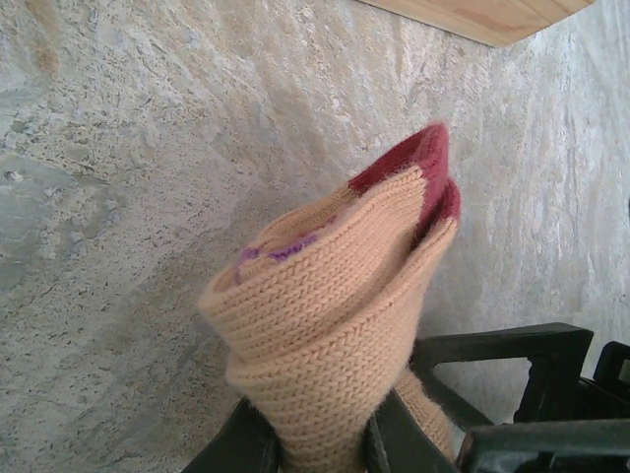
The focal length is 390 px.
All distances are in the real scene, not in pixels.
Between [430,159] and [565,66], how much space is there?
0.934 feet

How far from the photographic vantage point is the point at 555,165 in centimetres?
26.0

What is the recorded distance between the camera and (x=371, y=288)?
6.5 cm

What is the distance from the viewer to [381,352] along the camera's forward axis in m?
0.06

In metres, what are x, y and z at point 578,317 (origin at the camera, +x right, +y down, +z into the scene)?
(0.183, 0.055, 0.264)

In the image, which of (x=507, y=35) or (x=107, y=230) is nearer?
(x=107, y=230)

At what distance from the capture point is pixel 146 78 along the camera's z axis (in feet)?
0.35

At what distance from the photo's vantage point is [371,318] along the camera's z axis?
2.38 inches

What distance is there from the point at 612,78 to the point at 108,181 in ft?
1.41

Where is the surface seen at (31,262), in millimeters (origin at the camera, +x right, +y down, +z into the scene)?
(-65, 6, 88)

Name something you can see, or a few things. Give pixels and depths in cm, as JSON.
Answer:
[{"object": "tan sock", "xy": [335, 324], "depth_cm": 5.9}]

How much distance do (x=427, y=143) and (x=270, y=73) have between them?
0.07 meters

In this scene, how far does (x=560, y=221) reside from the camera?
0.26 m

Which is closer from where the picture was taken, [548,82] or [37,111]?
[37,111]

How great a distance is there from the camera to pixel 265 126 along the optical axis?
0.13 meters

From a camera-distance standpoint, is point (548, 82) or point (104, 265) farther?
point (548, 82)

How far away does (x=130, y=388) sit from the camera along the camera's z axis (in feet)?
0.32
